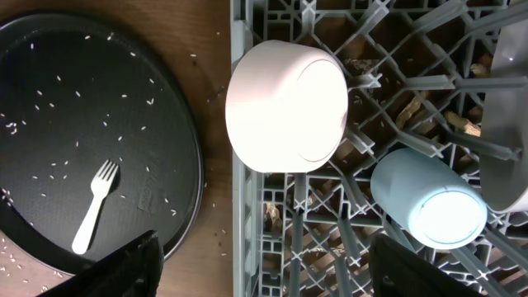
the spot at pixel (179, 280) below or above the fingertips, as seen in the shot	below
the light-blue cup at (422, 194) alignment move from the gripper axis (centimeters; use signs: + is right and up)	12, -5
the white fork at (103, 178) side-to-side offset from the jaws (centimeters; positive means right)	-22
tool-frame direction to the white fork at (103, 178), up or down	down
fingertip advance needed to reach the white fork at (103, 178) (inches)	9
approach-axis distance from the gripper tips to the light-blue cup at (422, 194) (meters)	0.10
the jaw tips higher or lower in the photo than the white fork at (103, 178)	lower
